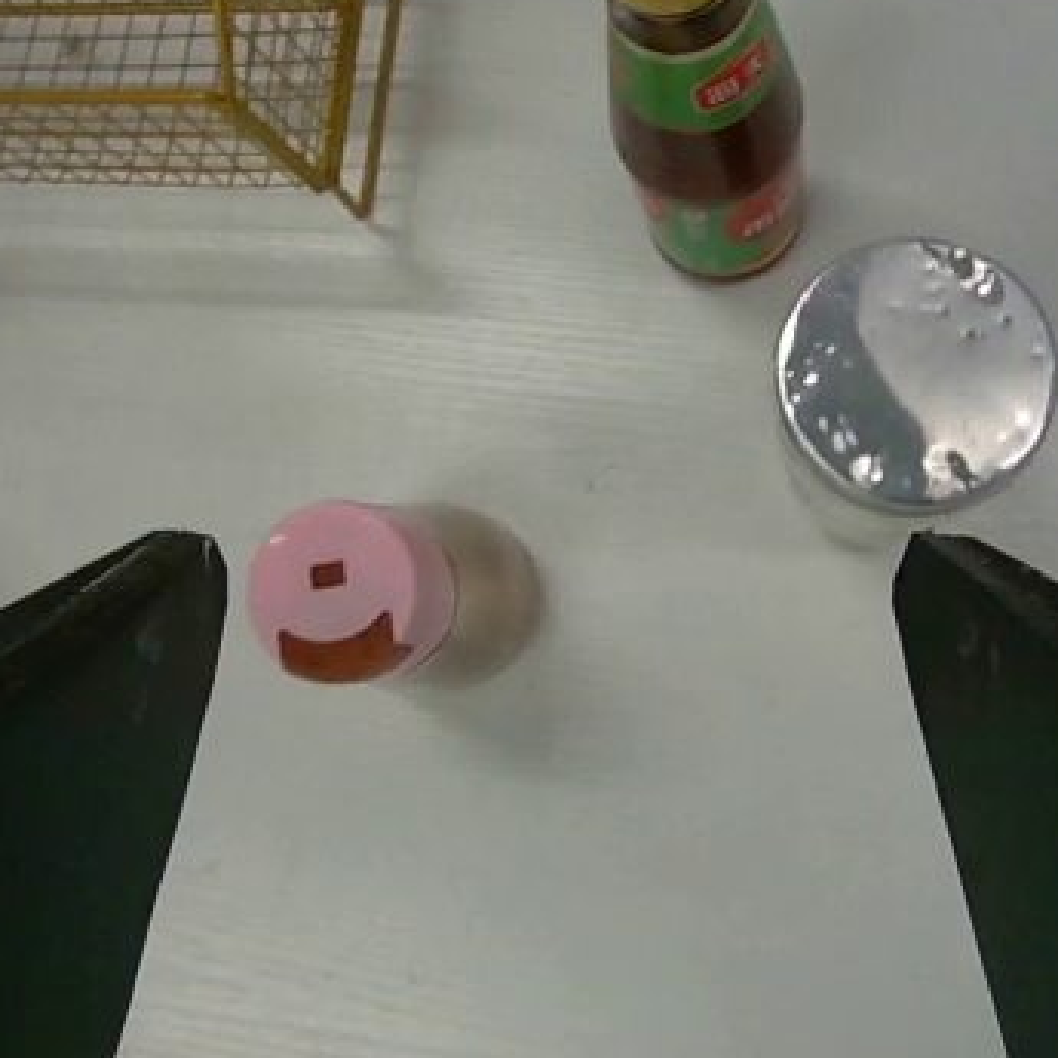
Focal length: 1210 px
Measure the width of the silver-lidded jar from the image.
about 0.058 m
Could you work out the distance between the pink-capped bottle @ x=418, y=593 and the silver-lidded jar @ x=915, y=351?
about 0.137 m
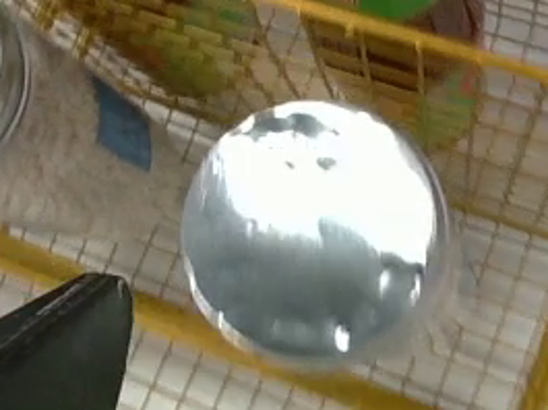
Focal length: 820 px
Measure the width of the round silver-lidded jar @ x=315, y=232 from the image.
about 0.057 m
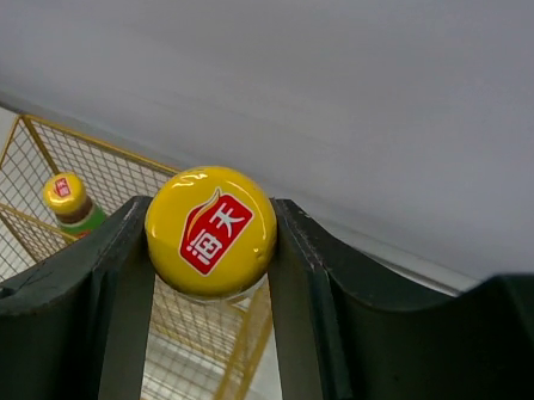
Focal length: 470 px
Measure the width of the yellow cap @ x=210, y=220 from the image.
about 0.031 m
